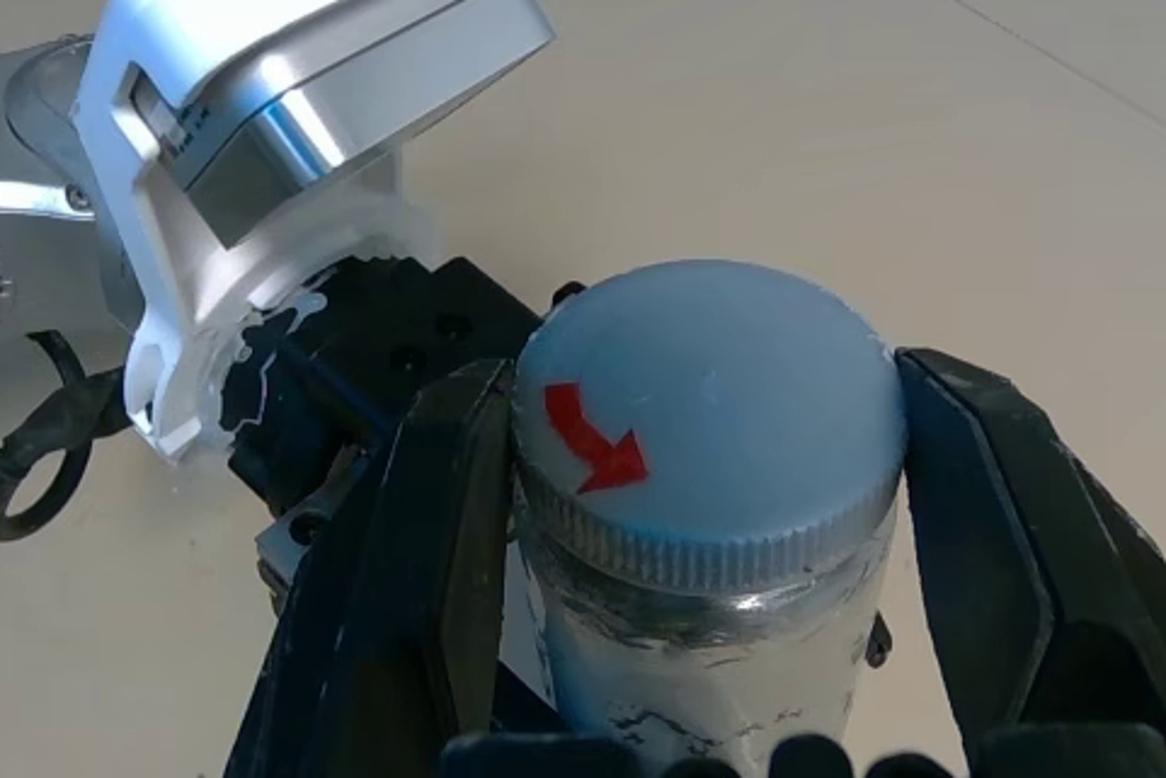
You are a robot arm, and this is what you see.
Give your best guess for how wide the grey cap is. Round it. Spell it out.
five centimetres
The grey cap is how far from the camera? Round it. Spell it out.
eleven centimetres
